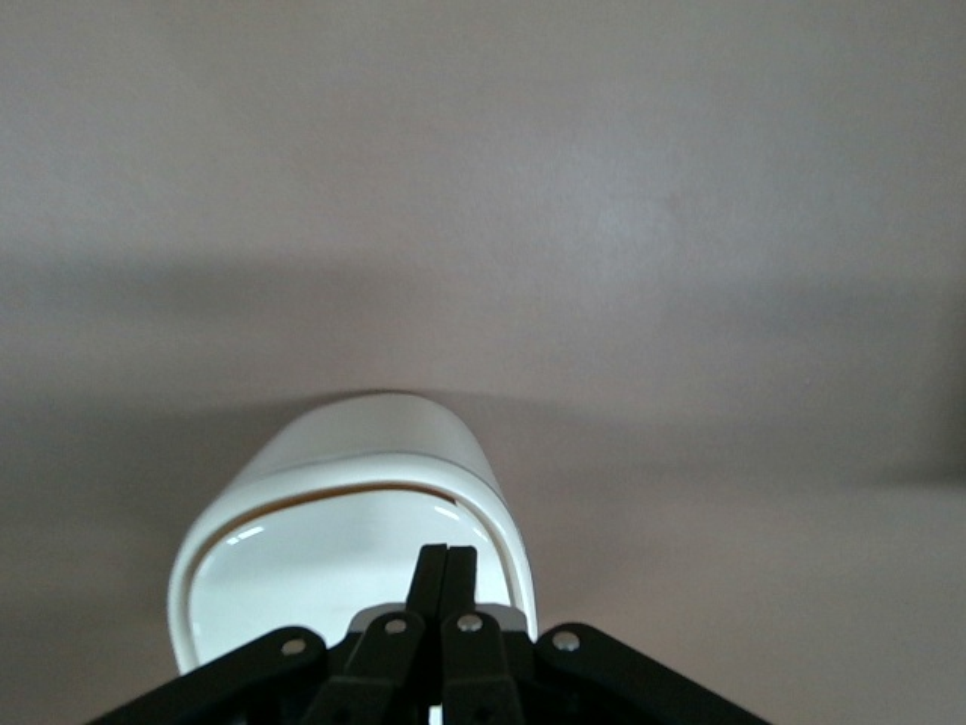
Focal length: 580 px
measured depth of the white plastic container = 198 millimeters
